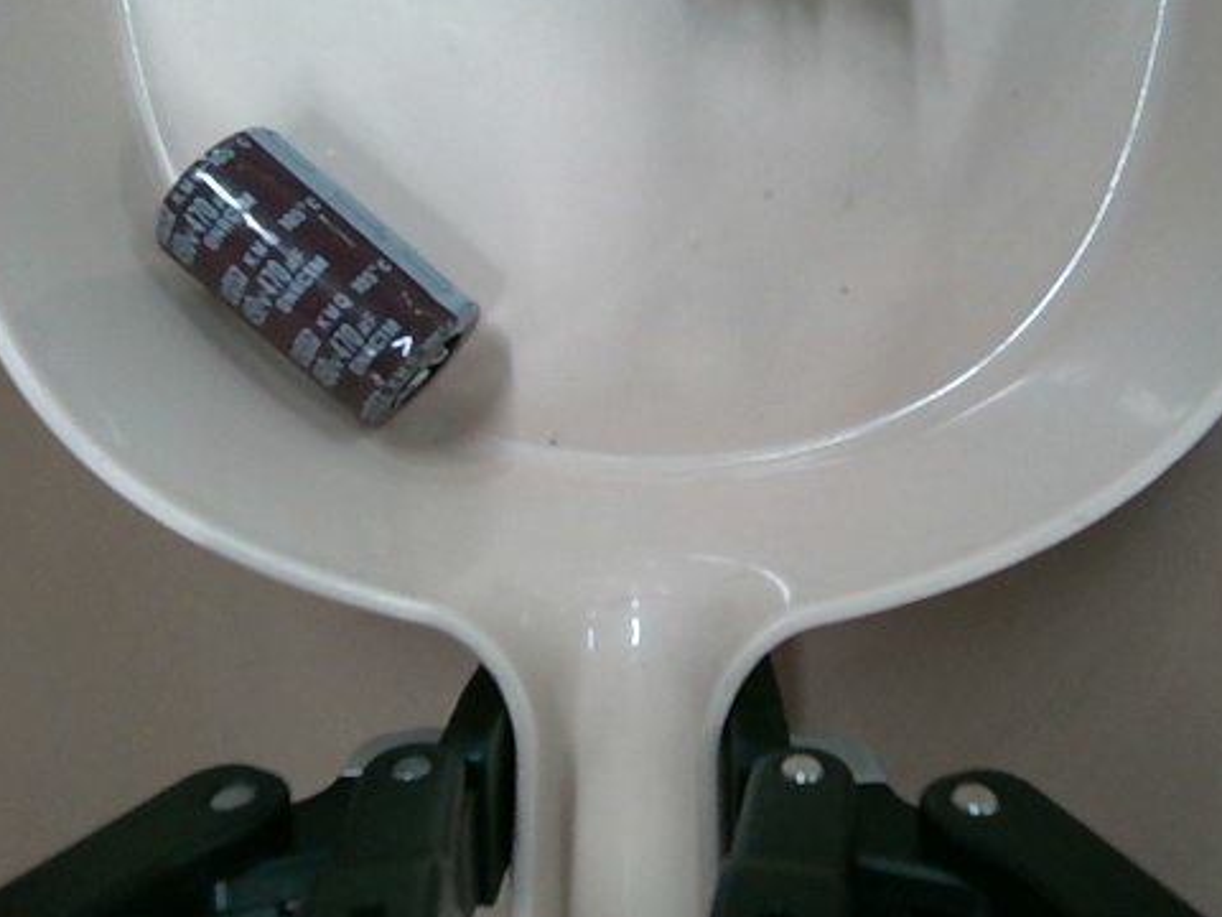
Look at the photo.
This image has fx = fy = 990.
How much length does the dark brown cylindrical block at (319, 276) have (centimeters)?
5.7 cm.
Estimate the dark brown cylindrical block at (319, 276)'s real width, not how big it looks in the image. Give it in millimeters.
30 mm.
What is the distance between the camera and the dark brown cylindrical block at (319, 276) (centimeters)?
18.0 cm.
